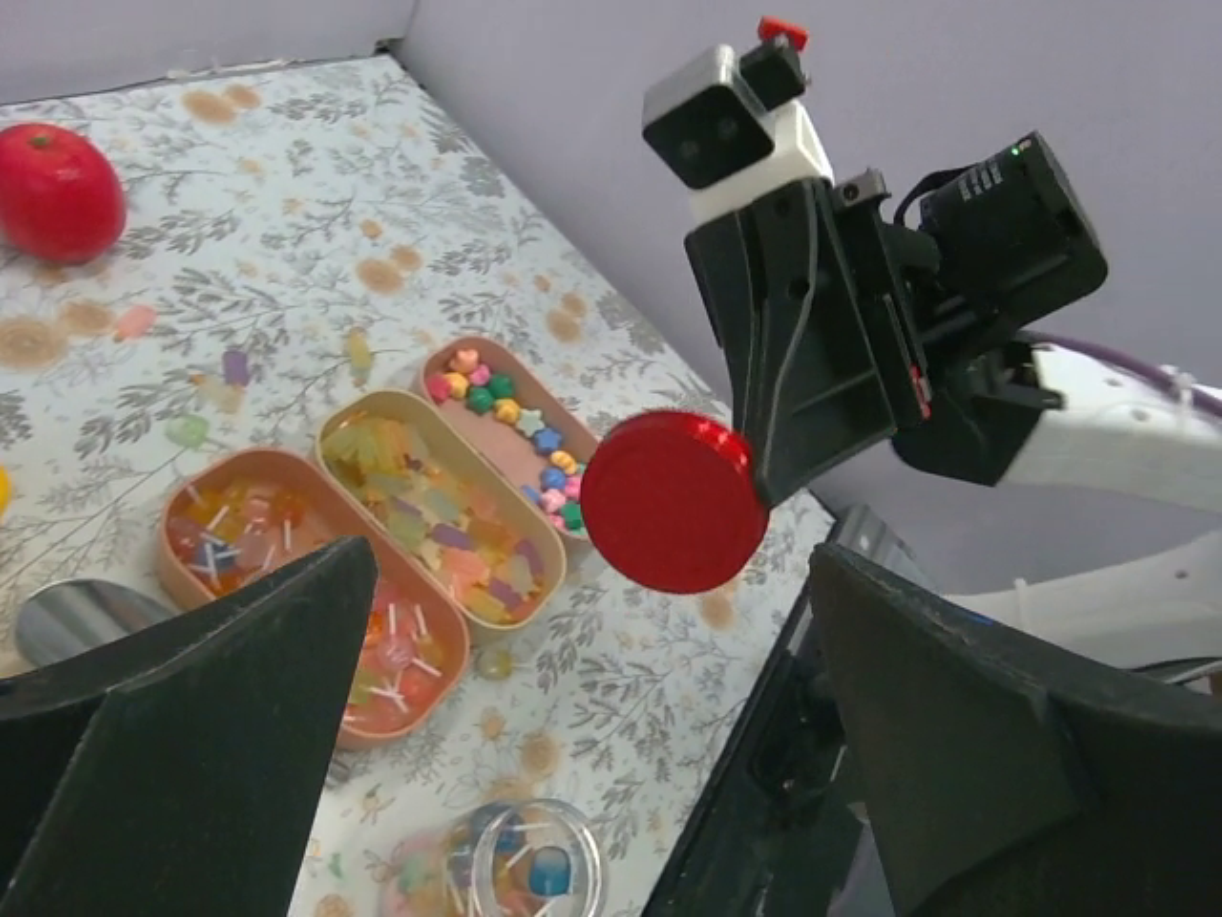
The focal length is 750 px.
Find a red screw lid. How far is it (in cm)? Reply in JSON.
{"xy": [673, 511], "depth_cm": 24.1}
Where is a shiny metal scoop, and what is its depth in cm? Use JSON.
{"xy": [69, 619], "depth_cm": 33.7}
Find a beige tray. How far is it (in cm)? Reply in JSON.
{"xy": [401, 405], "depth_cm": 53.5}
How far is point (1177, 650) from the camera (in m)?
0.45
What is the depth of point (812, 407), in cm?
25.9
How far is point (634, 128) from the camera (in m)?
0.76
